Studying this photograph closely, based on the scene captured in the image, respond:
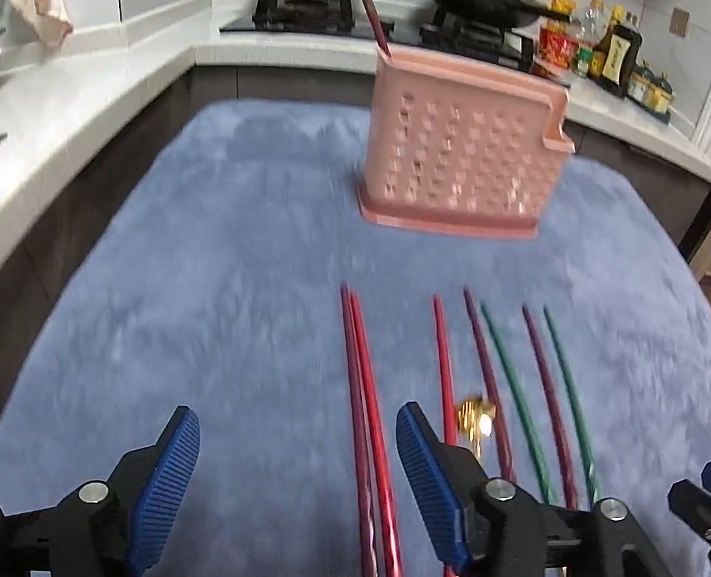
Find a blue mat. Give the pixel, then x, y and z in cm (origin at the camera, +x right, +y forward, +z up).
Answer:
(214, 284), at (-10.2, 28.6, 0.4)

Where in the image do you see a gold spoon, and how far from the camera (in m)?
[473,413], 0.233 m

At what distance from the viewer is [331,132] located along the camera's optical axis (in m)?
0.480

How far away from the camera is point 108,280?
0.896ft

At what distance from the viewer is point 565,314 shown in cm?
32.2

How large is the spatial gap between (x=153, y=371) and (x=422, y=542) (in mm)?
190

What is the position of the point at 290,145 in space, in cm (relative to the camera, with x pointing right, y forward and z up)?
(-7.0, 44.4, 16.5)

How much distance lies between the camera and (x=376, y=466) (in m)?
0.213

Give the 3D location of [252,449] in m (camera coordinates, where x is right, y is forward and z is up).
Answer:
(-0.055, 0.209, -0.089)

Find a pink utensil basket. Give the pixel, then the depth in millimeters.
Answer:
(460,164), 321 millimeters

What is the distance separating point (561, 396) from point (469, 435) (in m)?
0.087

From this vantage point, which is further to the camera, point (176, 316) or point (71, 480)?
point (176, 316)

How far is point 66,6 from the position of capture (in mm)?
487

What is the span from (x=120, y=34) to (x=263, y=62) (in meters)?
0.281

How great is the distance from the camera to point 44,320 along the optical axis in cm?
31.9

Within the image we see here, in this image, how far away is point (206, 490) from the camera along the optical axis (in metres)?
0.187

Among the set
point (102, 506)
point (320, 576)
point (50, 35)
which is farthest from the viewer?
point (50, 35)

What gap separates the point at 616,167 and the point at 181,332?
37.47 inches

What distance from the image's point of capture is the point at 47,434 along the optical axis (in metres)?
0.185

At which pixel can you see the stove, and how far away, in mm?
(303, 14), 788 mm
